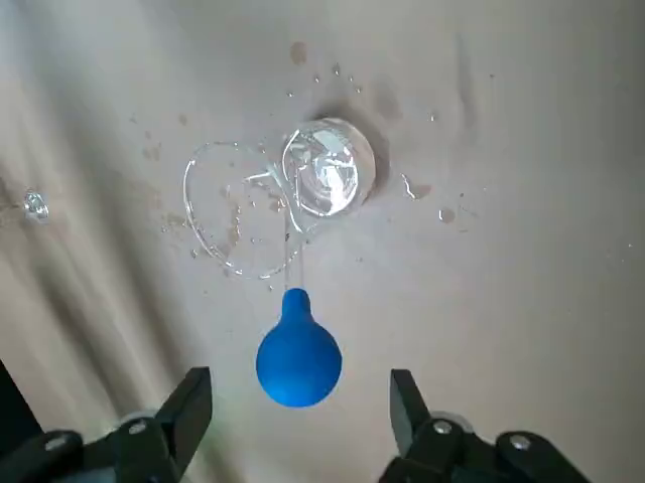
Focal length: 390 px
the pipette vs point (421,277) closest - The pipette.
